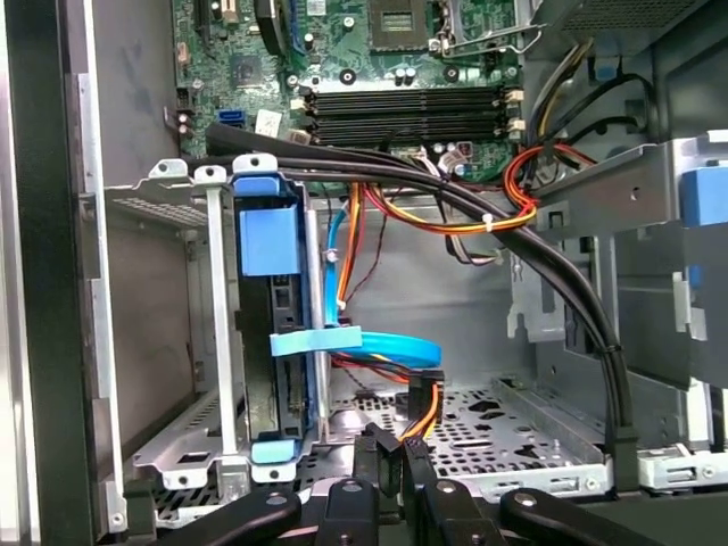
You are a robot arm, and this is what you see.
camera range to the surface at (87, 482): 16.0 centimeters
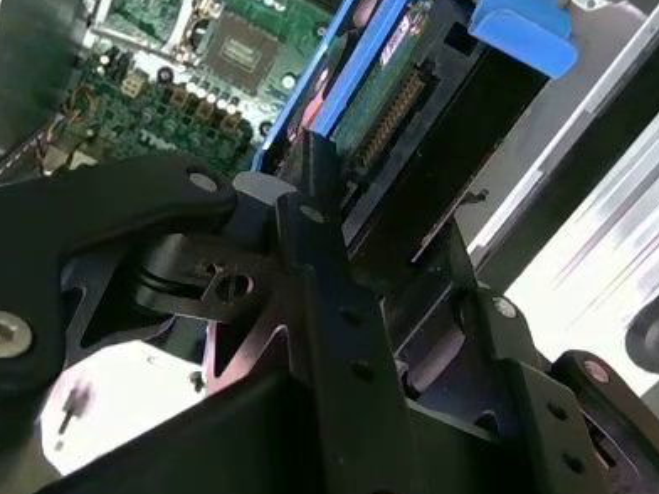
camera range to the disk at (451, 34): 12.5 centimeters
